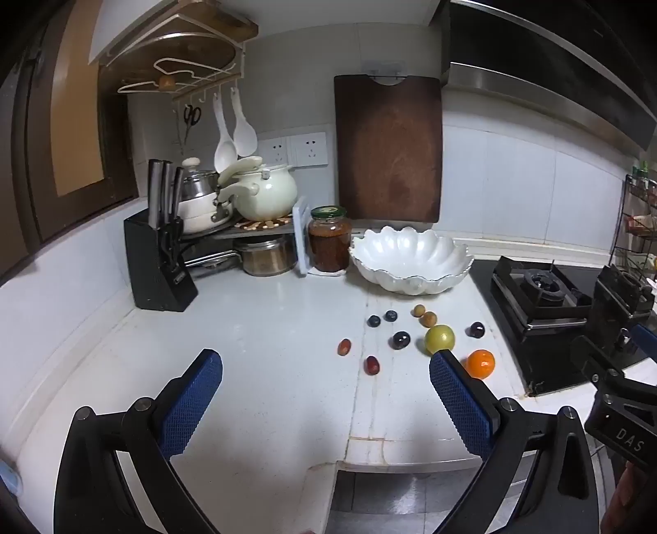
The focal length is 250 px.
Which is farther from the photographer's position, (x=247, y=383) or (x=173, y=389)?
(x=247, y=383)

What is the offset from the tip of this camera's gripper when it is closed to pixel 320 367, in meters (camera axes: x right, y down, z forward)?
(-0.007, 0.096, 0.229)

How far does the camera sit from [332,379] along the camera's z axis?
0.338 m

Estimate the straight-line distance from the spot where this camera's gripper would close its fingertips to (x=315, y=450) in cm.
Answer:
19.7

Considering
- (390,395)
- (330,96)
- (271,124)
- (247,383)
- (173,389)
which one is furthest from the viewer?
(271,124)

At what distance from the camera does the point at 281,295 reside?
540mm

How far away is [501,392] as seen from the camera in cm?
26.7

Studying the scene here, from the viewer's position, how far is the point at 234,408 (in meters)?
0.295

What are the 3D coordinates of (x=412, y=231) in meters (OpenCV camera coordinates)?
(0.239, -0.131, 0.653)

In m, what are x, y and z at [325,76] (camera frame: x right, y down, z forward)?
(0.002, -0.521, 0.497)

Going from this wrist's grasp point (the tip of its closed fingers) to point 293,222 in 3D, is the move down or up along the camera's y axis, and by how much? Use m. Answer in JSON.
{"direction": "up", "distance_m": 0.165}

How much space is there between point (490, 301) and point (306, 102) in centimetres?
65.4

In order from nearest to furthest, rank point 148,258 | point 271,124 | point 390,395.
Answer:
1. point 390,395
2. point 148,258
3. point 271,124

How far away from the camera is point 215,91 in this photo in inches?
18.45

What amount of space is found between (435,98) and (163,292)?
2.562 feet

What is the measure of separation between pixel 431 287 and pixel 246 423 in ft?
1.257

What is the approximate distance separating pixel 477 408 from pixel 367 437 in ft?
0.787

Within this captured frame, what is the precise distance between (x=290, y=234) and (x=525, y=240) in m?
0.710

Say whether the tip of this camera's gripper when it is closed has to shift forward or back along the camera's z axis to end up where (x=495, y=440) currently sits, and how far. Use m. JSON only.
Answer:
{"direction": "back", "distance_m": 0.080}

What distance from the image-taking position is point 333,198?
67.1 centimetres

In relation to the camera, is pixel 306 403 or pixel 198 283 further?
pixel 198 283

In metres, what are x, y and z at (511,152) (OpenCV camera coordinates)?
(0.511, -0.348, 0.488)

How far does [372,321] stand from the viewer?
42.8 centimetres

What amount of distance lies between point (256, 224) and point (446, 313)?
45.5cm

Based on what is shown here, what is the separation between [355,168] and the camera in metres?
0.590

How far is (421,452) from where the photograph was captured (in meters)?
0.222

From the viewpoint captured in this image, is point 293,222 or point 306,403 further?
point 293,222
